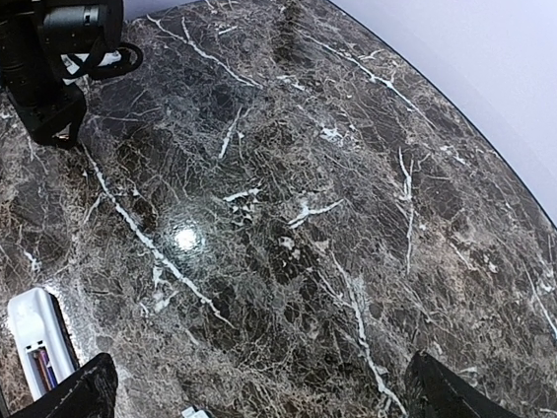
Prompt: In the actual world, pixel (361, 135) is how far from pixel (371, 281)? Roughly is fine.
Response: 19 centimeters

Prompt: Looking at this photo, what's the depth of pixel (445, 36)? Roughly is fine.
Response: 47 centimeters

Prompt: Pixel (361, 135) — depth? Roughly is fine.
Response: 42 centimeters

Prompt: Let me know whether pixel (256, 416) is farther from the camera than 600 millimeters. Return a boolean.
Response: false

